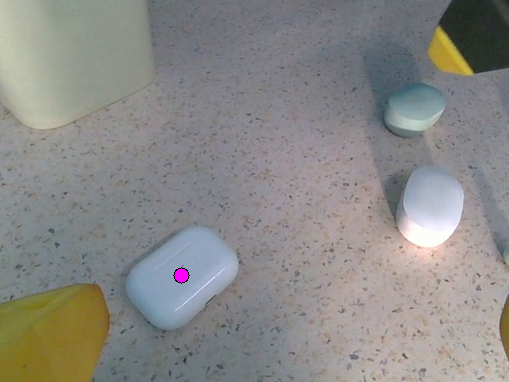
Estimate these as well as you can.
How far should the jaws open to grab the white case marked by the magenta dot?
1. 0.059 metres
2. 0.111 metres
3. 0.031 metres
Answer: 1
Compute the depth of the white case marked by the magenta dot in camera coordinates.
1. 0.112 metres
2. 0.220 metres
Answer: 2
